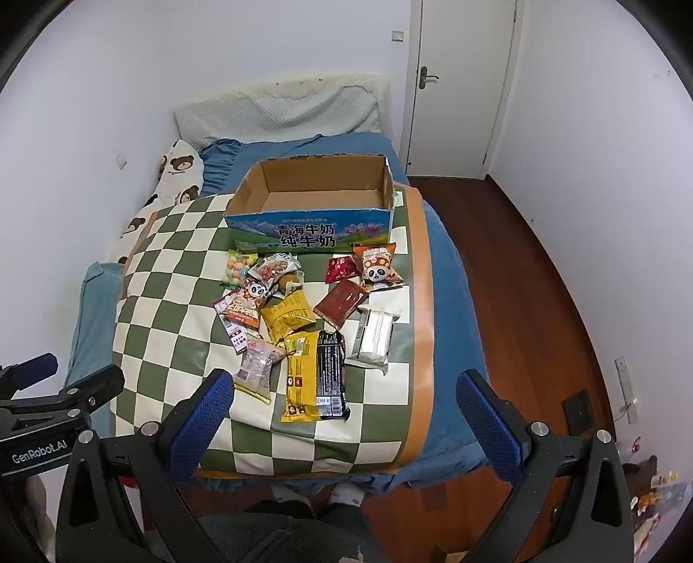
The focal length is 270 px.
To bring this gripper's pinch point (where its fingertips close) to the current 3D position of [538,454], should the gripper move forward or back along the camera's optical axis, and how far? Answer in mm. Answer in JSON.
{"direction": "back", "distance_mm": 73}

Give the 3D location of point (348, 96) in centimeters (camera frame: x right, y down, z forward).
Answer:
(2.1, -129.7, 143.7)

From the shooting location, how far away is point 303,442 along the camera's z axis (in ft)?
1.419

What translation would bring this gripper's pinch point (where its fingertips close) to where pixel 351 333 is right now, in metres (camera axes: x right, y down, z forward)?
(0.010, 0.037, 0.356)

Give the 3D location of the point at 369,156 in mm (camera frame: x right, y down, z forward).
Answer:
(59, -337, 602)

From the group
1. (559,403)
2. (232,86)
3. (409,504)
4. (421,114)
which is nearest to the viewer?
(409,504)

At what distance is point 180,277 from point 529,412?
1.581 m

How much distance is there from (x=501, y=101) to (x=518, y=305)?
1613 mm

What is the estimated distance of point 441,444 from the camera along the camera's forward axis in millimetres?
452

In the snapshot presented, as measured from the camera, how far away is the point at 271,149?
5.048 feet

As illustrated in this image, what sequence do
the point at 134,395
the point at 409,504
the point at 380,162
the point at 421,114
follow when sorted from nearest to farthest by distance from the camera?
the point at 134,395
the point at 380,162
the point at 409,504
the point at 421,114

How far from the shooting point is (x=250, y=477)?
18.06 inches

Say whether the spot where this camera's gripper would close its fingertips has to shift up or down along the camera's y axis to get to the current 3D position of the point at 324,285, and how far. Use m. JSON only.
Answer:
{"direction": "up", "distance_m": 0.051}

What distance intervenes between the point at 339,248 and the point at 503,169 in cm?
213.4

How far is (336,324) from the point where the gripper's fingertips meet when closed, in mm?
357

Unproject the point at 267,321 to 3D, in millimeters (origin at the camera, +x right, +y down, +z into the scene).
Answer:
(-149, 55, 499)

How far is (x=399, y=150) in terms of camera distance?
1909 mm

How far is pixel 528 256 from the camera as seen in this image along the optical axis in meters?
1.630

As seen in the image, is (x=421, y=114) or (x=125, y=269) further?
(x=421, y=114)

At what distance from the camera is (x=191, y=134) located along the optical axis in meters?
1.463

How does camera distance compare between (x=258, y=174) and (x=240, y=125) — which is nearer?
(x=258, y=174)

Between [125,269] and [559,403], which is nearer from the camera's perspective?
[125,269]

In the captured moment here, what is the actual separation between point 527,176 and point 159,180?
258.8cm

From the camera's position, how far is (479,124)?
5.480 ft

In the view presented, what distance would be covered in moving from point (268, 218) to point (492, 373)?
49.99 inches

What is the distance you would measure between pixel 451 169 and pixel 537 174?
800 mm

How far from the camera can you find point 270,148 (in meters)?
1.551
